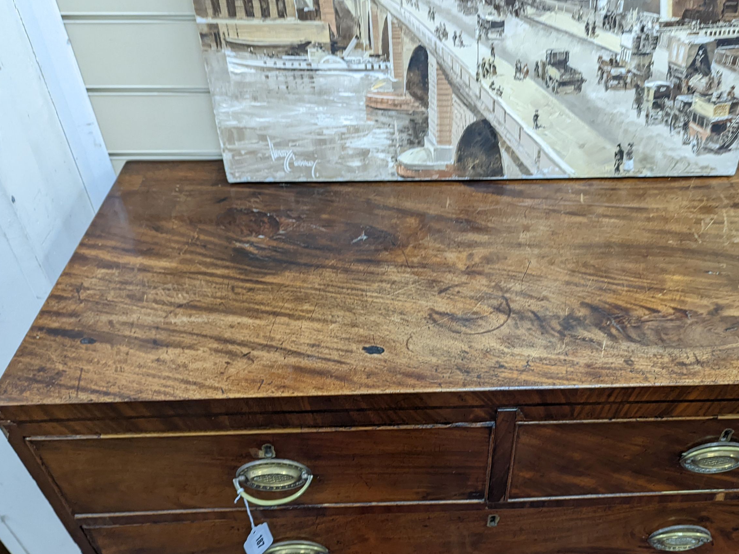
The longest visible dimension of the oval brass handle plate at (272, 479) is 9 centimeters.
